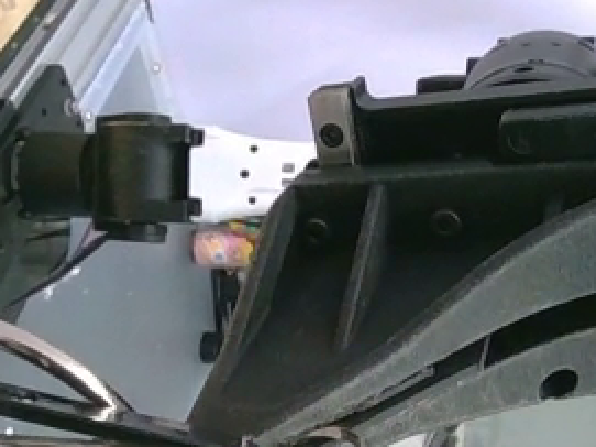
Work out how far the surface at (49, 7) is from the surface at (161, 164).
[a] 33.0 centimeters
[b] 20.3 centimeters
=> [b] 20.3 centimeters
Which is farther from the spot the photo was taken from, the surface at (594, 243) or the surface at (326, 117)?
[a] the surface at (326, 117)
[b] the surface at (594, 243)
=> [a] the surface at (326, 117)
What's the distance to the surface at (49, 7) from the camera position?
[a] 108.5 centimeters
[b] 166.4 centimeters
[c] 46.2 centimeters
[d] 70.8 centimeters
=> [d] 70.8 centimeters
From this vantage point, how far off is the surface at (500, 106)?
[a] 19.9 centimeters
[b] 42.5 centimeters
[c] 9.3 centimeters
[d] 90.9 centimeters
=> [a] 19.9 centimeters
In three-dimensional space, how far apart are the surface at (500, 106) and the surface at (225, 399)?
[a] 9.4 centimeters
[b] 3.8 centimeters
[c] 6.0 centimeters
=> [a] 9.4 centimeters
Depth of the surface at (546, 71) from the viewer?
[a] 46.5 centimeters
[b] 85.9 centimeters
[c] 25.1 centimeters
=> [c] 25.1 centimeters
